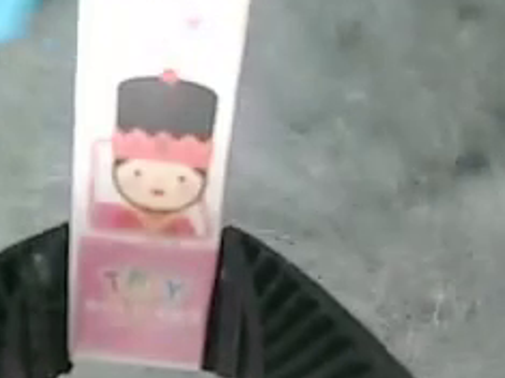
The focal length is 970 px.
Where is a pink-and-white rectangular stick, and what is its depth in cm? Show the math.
Location: (164, 20)
Opposite edges: (75, 77), (235, 91)
Size in pixels = √((235 − 75)² + (91 − 77)²) = 161 px
Actual size ≈ 1.9 cm
Distance = focal length × actual size ÷ size in pixels = 970 × 1.9 ÷ 161 = 11.4 cm
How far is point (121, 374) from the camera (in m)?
0.218
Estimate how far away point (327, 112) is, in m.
0.208
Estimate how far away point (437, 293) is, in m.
0.217
